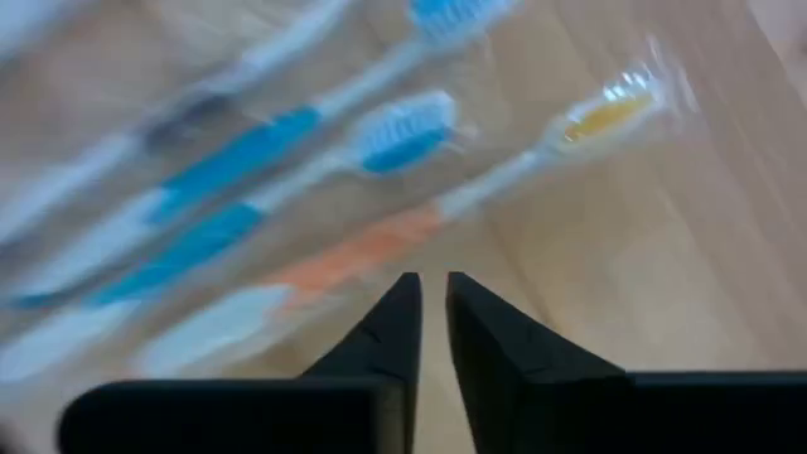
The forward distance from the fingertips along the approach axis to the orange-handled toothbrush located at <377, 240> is 21 mm.
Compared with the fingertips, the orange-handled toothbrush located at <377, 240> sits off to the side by 18 mm left.
